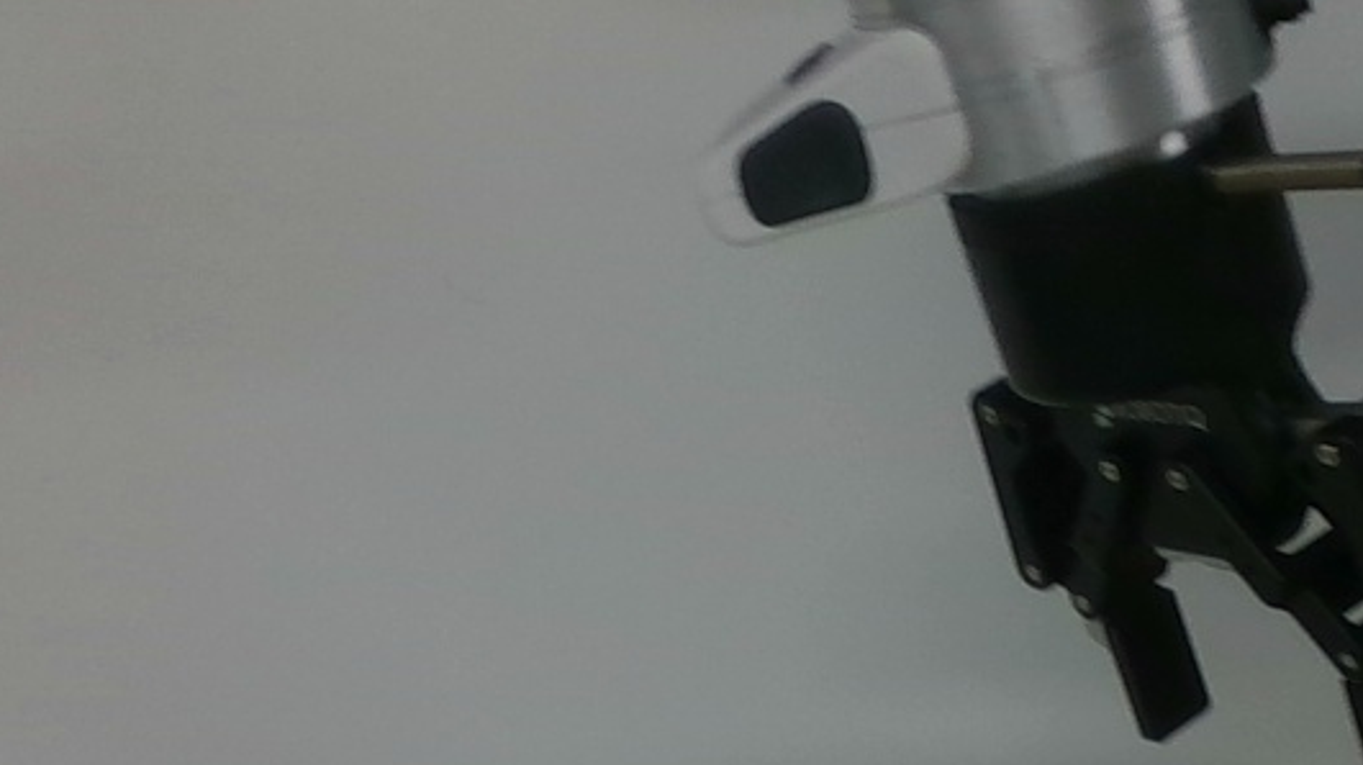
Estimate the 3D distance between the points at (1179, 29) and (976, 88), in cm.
4.4
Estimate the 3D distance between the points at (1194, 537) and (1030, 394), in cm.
5.7
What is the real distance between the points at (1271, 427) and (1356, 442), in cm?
2.8
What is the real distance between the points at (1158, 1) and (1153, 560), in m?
0.172
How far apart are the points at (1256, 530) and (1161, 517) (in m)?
0.037
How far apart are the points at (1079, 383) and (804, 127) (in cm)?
8.2
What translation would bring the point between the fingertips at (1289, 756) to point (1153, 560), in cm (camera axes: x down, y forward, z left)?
-5.0, 1.9, 3.3
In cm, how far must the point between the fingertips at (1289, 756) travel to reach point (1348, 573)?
6.6
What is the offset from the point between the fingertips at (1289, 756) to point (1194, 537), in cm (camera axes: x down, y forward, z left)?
-5.4, -3.4, 2.8
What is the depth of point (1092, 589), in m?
0.593
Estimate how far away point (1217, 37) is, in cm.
48.0
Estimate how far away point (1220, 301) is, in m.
0.500
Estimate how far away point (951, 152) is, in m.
0.487
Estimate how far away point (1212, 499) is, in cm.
52.3
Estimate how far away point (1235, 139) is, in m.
0.500
